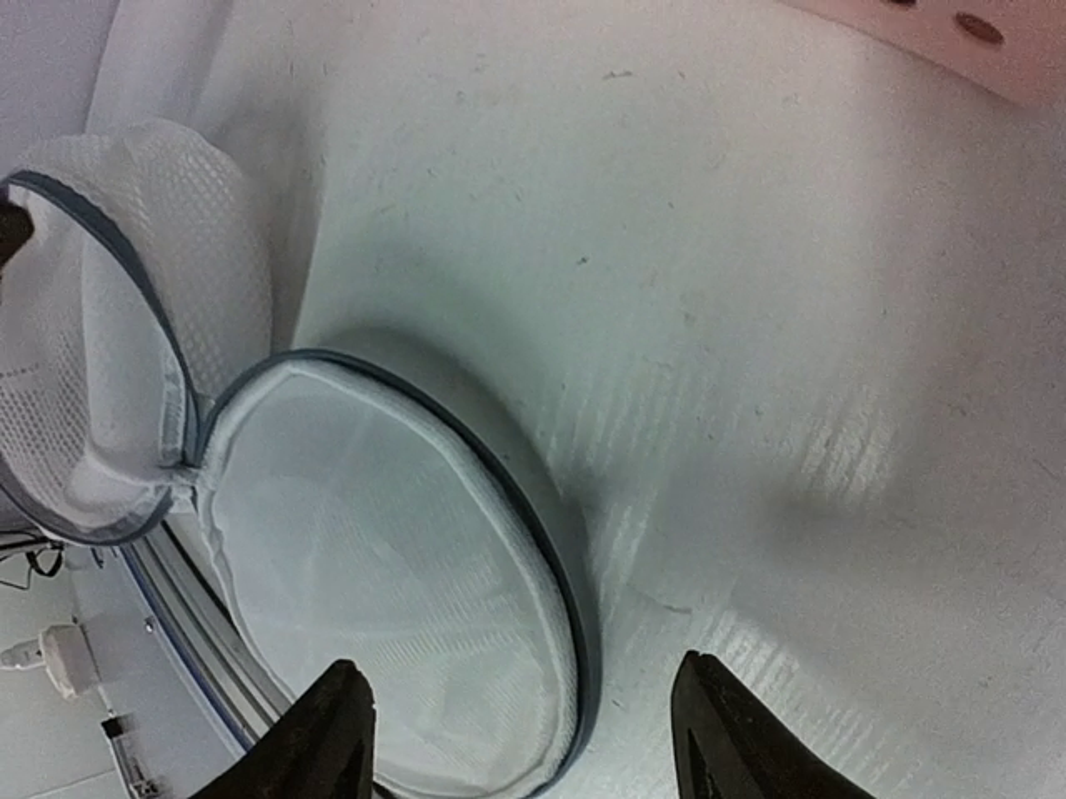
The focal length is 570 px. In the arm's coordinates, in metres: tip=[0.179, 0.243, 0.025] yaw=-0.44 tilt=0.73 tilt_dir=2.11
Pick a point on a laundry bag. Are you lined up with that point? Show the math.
Laundry bag: pixel (375, 540)
Where the gripper would land if it went straight down: (618, 614)
Error right in the picture ≈ -0.062 m
Error up in the picture ≈ 0.010 m
Picture right, in the arm's axes = (cos(yaw), sin(yaw)) = (cos(-0.44), sin(-0.44)) = (0.905, -0.426)
Picture up, in the arm's axes = (-sin(yaw), cos(yaw)) = (0.426, 0.905)
Move = error right × picture right + error up × picture up = -0.062 × (0.905, -0.426) + 0.010 × (0.426, 0.905) = (-0.052, 0.035) m
Target = tip + move = (0.179, 0.243) + (-0.052, 0.035) = (0.127, 0.278) m
Length of the move = √((-0.052)² + 0.035²) = 0.063 m
Lined up (within 0.02 m)? 0.063 ≥ 0.02, so no
